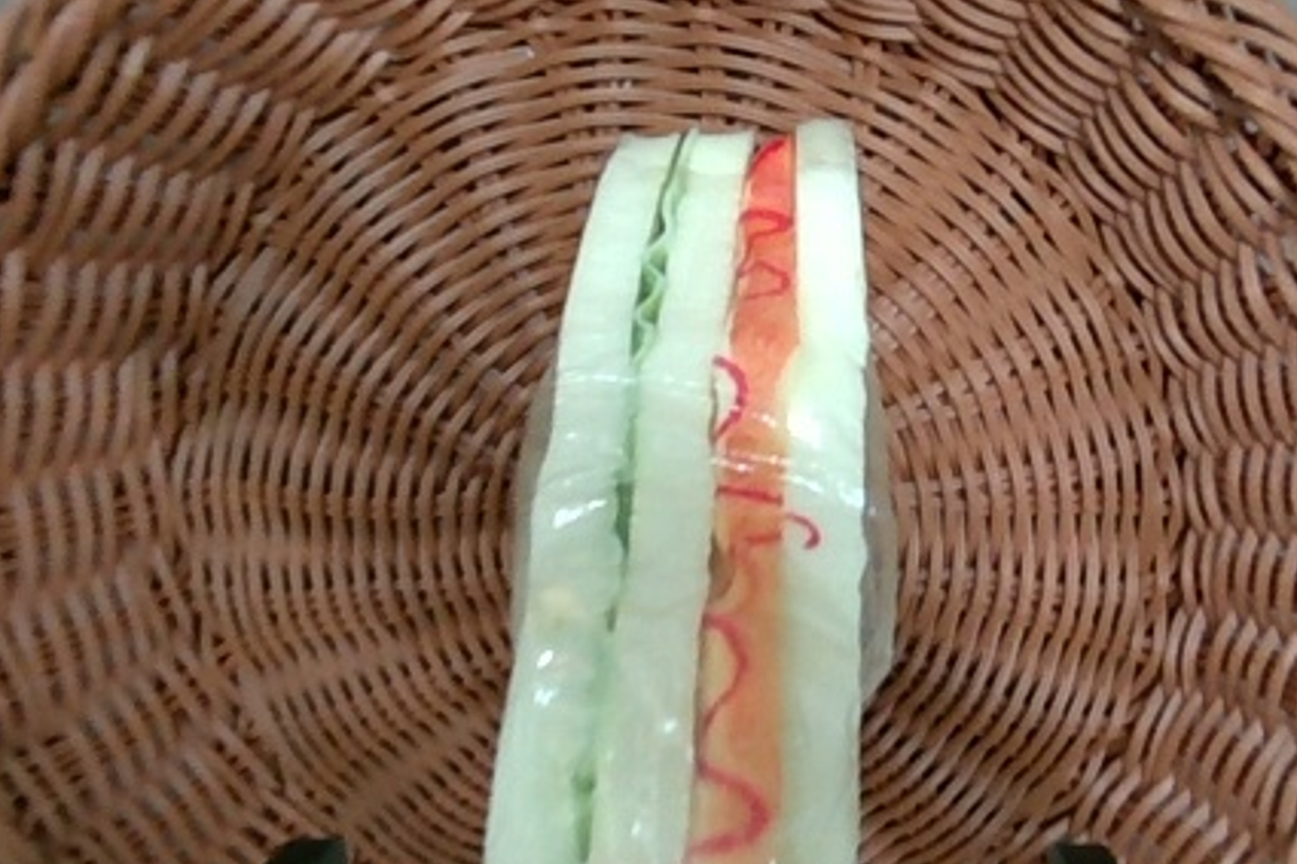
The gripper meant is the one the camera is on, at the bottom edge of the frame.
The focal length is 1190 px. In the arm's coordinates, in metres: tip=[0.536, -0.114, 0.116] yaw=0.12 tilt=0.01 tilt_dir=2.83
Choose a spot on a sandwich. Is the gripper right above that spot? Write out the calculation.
Sandwich: pixel (700, 532)
Going straight down, the gripper lands at: (708, 862)
Error right in the picture ≈ -0.001 m
Error up in the picture ≈ 0.045 m
Picture right, in the arm's axes = (cos(yaw), sin(yaw)) = (cos(0.12), sin(0.12)) = (0.993, 0.120)
Picture up, in the arm's axes = (-sin(yaw), cos(yaw)) = (-0.120, 0.993)
Move = error right × picture right + error up × picture up = -0.001 × (0.993, 0.120) + 0.045 × (-0.120, 0.993) = (-0.006, 0.045) m
Goal = tip + move = (0.536, -0.114) + (-0.006, 0.045) = (0.530, -0.069) m
Distance to move = √((-0.006)² + 0.045²) = 0.045 m
Lined up (within 0.02 m)? 0.045 ≥ 0.02, so no
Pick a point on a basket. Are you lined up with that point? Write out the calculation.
Basket: pixel (178, 407)
Going straight down, the gripper lands at: (708, 862)
Error right in the picture ≈ -0.121 m
Error up in the picture ≈ 0.055 m
Picture right, in the arm's axes = (cos(yaw), sin(yaw)) = (cos(0.12), sin(0.12)) = (0.993, 0.120)
Picture up, in the arm's axes = (-sin(yaw), cos(yaw)) = (-0.120, 0.993)
Move = error right × picture right + error up × picture up = -0.121 × (0.993, 0.120) + 0.055 × (-0.120, 0.993) = (-0.127, 0.040) m
Goal = tip + move = (0.536, -0.114) + (-0.127, 0.040) = (0.409, -0.074) m
Distance to move = √((-0.127)² + 0.040²) = 0.133 m
Lined up (within 0.02 m)? 0.133 ≥ 0.02, so no
